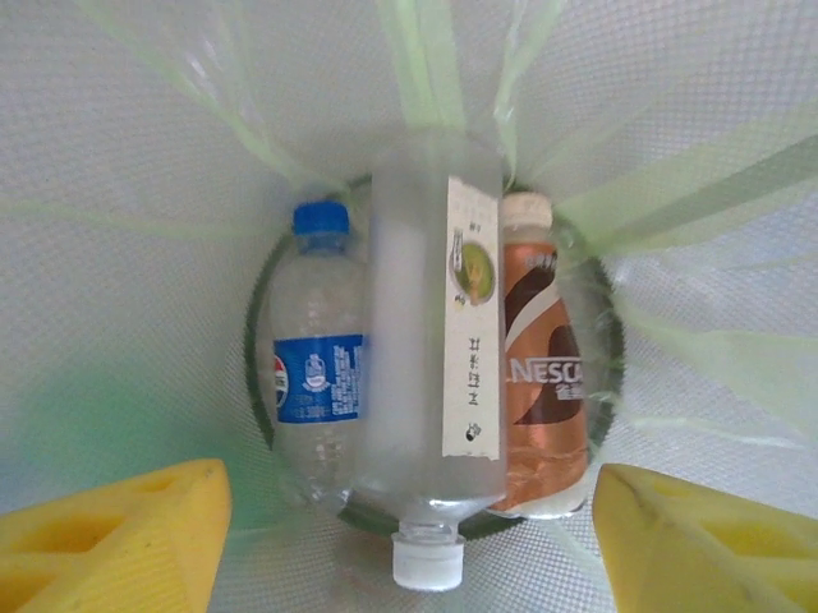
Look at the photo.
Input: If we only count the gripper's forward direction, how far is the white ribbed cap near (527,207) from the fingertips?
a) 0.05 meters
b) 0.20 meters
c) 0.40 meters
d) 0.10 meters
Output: b) 0.20 meters
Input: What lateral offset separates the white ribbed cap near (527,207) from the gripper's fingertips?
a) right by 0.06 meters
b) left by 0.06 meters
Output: a) right by 0.06 meters
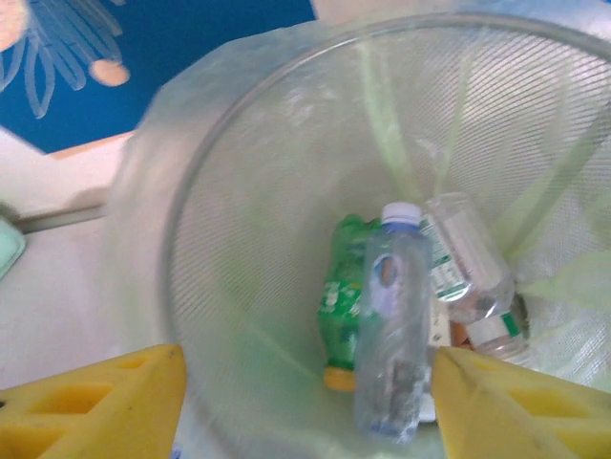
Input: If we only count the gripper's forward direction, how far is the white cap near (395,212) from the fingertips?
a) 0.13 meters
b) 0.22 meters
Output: b) 0.22 meters
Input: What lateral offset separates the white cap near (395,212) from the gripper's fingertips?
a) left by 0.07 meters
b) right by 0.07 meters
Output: b) right by 0.07 meters
